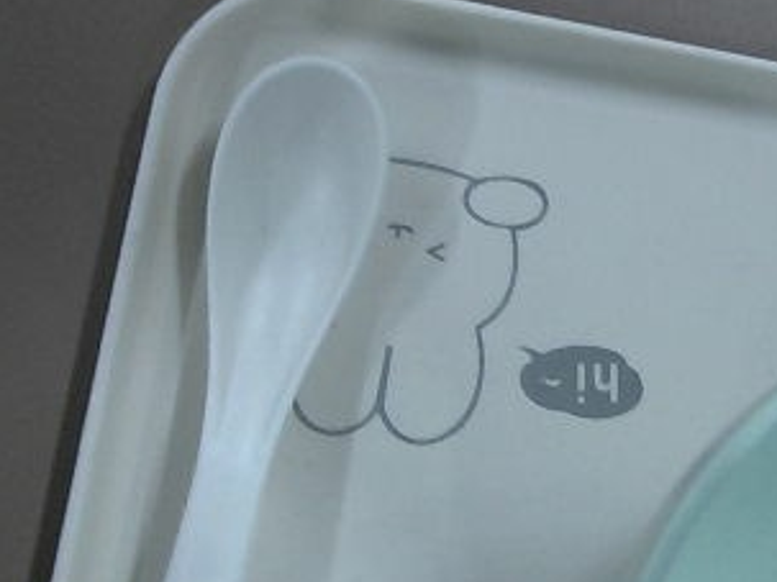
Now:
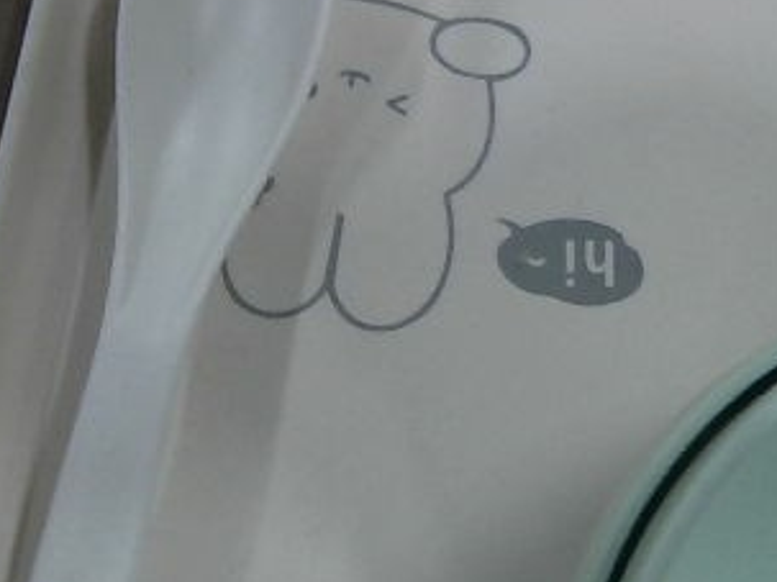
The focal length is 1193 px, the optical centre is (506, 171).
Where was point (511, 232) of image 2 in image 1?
[531, 358]
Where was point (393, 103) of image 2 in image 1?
[432, 251]
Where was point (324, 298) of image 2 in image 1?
[376, 417]
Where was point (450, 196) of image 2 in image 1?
[480, 328]
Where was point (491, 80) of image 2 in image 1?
[514, 229]
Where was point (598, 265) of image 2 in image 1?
[605, 384]
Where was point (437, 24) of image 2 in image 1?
[469, 183]
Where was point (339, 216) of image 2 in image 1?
[388, 348]
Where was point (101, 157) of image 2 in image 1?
[192, 303]
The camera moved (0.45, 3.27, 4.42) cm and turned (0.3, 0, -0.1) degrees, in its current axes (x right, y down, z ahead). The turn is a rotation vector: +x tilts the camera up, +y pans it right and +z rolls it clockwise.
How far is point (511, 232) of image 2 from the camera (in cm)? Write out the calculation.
Match in image 1: (531, 358)
Lens distortion: small
Without the rotation = (531, 358) rotated by (-0.3, 0, 0.1) degrees = (531, 364)
Shift in y = 364 - 232 = 132 px
Pixels from centre = 364 - 171 = 193 px
Depth = (focal length * move down - pixels from centre * move ahead) / shift = (1193 * 3.27 - 193 * 4.42) / 132 = (3901.11 - 853.06) / 132 = 3048.05 / 132 = 23.1 cm
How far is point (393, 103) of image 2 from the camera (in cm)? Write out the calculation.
Match in image 1: (432, 251)
Lens distortion: small
Without the rotation = (432, 251) rotated by (-0.3, 0, 0.1) degrees = (432, 257)
Shift in y = 257 - 103 = 154 px
Pixels from centre = 257 - 171 = 86 px
Depth = (focal length * move down - pixels from centre * move ahead) / shift = (1193 * 3.27 - 86 * 4.42) / 154 = (3901.11 - 380.12) / 154 = 3520.99 / 154 = 22.9 cm
